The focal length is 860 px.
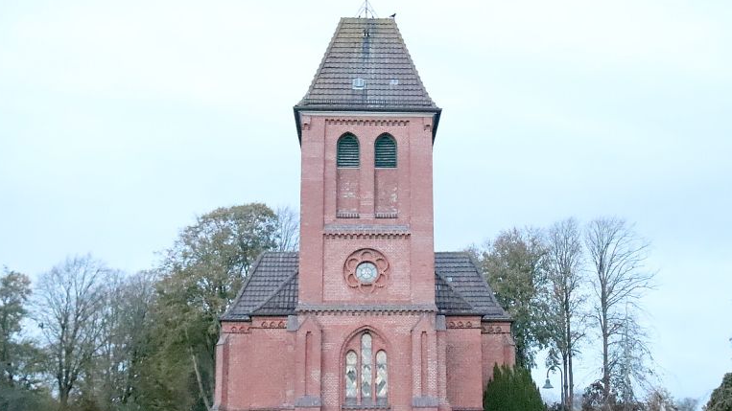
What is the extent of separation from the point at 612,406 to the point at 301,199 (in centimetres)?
1908

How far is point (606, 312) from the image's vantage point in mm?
47890

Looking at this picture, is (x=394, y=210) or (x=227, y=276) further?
(x=227, y=276)

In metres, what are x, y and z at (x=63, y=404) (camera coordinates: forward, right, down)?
(47.68, -16.76, 11.07)

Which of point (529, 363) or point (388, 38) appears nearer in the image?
point (388, 38)

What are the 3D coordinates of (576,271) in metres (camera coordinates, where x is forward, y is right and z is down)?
(49.88, 12.15, 3.83)

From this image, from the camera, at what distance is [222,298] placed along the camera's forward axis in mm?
48151

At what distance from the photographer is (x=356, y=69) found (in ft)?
108

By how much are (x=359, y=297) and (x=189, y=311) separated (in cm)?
2001

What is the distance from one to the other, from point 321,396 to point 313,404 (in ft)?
1.67

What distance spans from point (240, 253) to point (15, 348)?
44.4ft

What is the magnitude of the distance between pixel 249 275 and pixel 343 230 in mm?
6959

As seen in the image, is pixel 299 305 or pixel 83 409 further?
pixel 83 409

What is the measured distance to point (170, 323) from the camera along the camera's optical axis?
47623 millimetres

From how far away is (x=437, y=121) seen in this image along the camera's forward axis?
32737 mm

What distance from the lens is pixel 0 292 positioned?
49.0 metres

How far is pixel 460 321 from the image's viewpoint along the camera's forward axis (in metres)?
32.3

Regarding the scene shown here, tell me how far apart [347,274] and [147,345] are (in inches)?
992

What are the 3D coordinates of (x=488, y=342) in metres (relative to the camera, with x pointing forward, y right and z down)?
(34.10, 4.86, 5.43)

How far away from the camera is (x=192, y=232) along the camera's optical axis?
5055cm

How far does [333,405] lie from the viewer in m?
29.0
